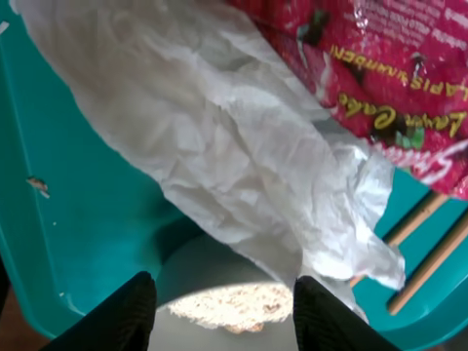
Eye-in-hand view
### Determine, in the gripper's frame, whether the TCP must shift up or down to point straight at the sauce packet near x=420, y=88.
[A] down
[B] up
B

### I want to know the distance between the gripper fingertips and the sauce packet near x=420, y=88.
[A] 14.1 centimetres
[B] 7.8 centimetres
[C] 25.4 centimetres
B

